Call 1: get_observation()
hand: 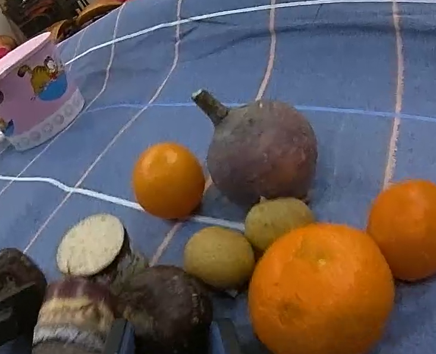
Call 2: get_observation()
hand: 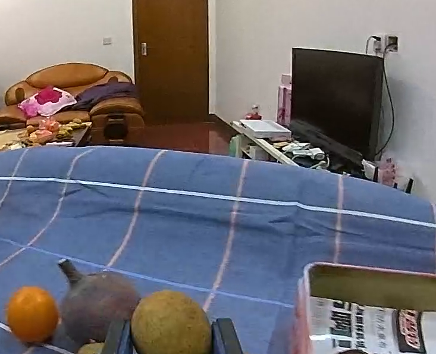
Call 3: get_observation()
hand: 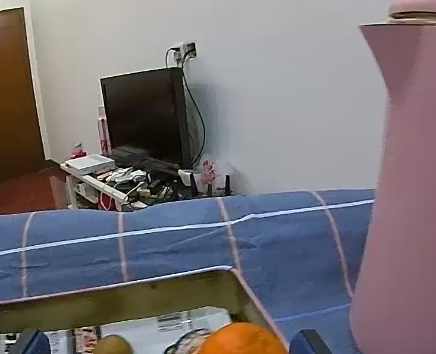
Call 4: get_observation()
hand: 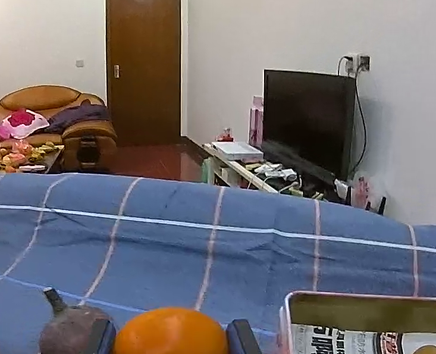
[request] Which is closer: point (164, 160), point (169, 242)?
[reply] Point (169, 242).
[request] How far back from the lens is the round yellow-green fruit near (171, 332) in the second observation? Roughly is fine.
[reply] 4 inches.
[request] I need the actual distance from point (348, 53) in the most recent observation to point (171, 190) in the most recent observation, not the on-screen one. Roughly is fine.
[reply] 63 inches.
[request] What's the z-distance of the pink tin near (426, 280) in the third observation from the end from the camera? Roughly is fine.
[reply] 9 inches.
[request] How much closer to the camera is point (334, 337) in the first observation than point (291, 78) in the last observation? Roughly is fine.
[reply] 69 inches.
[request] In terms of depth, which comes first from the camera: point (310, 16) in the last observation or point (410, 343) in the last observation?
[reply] Point (410, 343) in the last observation.
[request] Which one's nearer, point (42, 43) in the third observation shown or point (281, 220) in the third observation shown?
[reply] Point (281, 220) in the third observation shown.
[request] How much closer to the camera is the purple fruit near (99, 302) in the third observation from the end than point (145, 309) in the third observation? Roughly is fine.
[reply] 2 inches.
